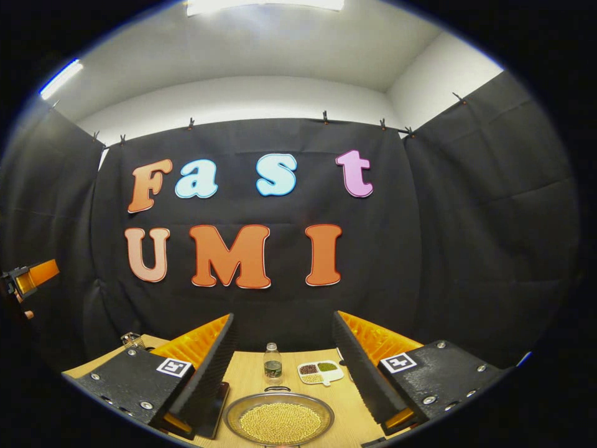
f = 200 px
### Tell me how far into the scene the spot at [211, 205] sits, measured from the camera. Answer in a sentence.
The spot at [211, 205] sits 81.5 cm from the camera.

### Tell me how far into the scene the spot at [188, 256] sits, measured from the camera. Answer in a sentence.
The spot at [188, 256] sits 75.1 cm from the camera.

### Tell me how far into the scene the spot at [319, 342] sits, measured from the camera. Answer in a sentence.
The spot at [319, 342] sits 76.6 cm from the camera.

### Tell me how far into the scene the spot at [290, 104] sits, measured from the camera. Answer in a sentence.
The spot at [290, 104] sits 130.4 cm from the camera.

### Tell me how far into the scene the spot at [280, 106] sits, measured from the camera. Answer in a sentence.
The spot at [280, 106] sits 128.5 cm from the camera.

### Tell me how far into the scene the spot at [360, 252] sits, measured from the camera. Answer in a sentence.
The spot at [360, 252] sits 87.4 cm from the camera.

